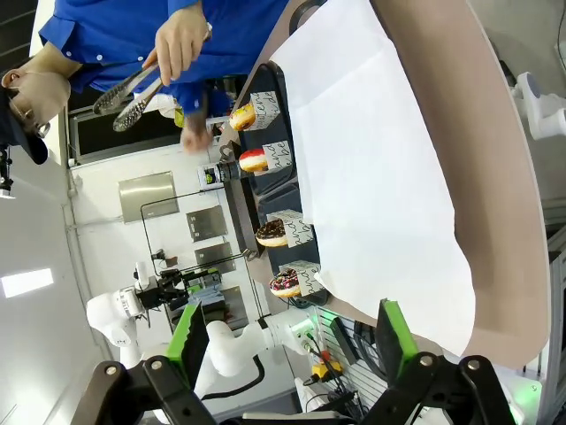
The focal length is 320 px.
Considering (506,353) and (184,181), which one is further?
(184,181)

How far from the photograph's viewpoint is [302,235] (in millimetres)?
616

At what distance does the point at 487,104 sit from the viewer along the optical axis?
25.1 centimetres

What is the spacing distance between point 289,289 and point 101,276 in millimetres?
2748

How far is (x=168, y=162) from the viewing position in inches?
116.40

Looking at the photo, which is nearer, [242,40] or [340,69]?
[340,69]

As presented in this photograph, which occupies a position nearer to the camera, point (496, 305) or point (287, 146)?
point (496, 305)

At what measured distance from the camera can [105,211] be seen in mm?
2780

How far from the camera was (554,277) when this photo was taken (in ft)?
0.818

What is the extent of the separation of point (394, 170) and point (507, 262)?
0.549 ft

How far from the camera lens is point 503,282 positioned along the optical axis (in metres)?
0.277

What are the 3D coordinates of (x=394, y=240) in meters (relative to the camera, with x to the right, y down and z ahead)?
(0.146, 0.022, 0.386)

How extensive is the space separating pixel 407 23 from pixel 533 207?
0.812 feet

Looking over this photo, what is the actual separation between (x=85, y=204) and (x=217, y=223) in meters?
1.331

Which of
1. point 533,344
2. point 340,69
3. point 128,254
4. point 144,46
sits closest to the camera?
point 533,344

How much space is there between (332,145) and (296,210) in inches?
8.89

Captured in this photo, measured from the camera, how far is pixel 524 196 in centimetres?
23.8

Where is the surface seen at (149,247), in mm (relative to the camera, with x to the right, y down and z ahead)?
(-1215, 234, 2869)

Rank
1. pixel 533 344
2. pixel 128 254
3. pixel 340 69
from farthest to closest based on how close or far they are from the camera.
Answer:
pixel 128 254 > pixel 340 69 > pixel 533 344

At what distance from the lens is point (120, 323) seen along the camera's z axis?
0.754 m

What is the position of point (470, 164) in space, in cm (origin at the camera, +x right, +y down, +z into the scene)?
(20.1, -6.1, 29.1)

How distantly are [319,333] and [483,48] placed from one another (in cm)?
91.9

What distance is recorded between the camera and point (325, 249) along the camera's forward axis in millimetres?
551
